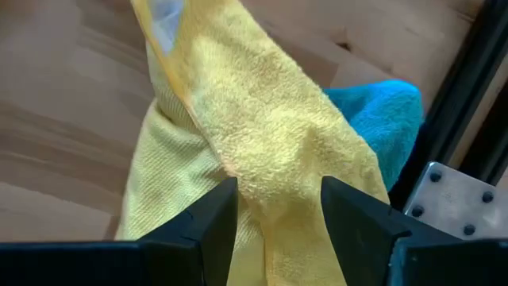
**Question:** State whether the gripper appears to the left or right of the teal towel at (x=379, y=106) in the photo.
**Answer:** left

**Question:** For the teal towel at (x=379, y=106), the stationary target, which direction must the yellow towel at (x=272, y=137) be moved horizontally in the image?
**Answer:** right

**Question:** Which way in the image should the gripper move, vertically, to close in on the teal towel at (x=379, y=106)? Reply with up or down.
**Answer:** up

